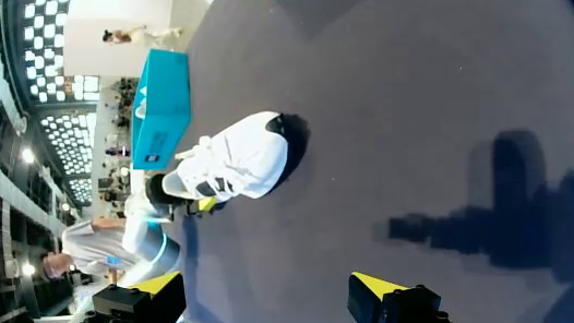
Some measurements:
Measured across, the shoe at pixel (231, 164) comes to 98 mm.
